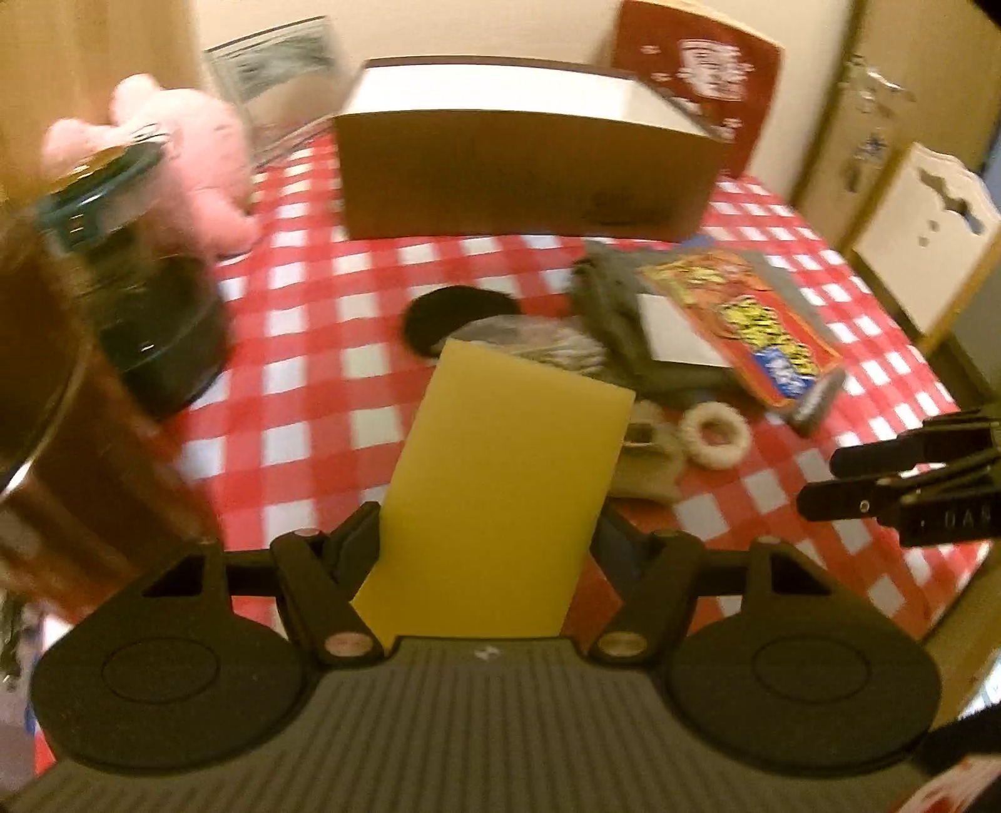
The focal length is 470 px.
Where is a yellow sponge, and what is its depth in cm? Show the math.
Position in the image: (507, 488)
Edges: (390, 483), (589, 545)
Size in the image = sqrt((589 - 390)^2 + (545 - 483)^2) = 208 px
Real size ≈ 6.6 cm
Depth = focal length * real size / size in the image = 470 * 6.6 / 208 = 14.9 cm
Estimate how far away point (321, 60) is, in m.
0.491
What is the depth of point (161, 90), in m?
0.286
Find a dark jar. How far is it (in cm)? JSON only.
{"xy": [144, 313], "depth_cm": 20.6}
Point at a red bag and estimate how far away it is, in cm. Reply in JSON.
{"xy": [701, 75], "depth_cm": 45.2}
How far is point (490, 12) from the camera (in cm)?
53.8
